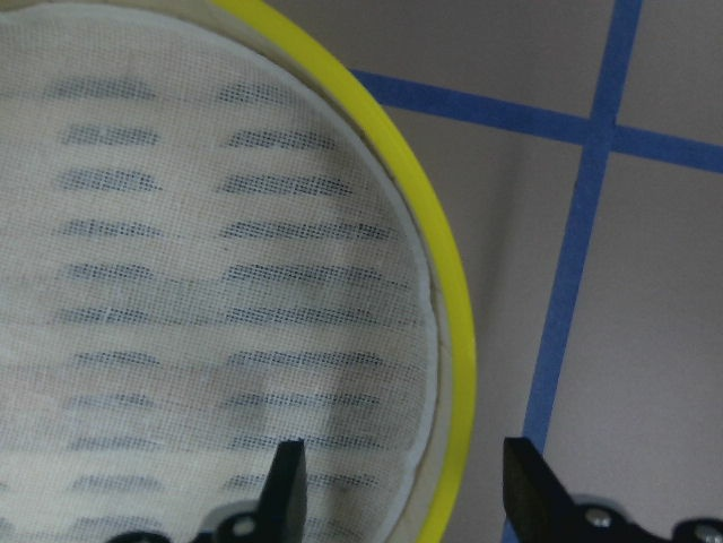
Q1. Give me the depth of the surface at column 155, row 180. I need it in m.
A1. 0.163m

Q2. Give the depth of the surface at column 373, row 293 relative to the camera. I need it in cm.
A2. 17.0cm

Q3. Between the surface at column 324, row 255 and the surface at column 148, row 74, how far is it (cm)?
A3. 7.6cm

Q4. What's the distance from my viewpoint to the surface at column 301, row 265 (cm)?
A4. 16.8cm

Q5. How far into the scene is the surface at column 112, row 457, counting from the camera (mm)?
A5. 172mm

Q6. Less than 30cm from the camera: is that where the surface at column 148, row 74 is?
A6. yes

